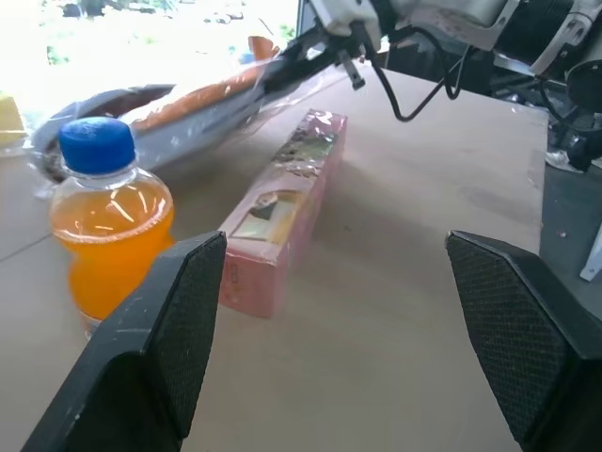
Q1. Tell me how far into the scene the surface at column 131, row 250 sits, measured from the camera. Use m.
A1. 0.180

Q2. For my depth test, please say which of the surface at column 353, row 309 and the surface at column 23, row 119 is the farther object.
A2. surface at column 23, row 119

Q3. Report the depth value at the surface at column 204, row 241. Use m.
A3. 0.088

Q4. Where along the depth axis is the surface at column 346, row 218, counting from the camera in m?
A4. 0.363

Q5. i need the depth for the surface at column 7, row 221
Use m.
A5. 0.326

